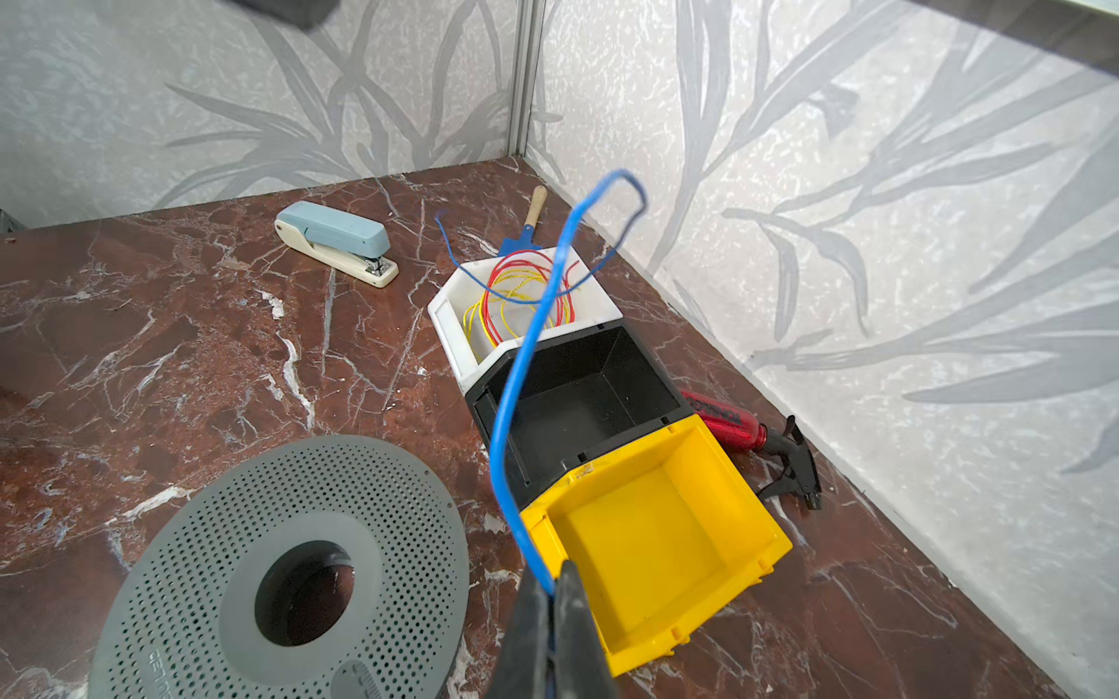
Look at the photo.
From which side should air be blown at the stapler to move it toward the photo's middle, left or right?
[A] right
[B] left
Answer: [B]
One statement says the stapler is right of the image centre; another says it is left. Which should be rejected, the second or the first?
[A] the first
[B] the second
Answer: [A]
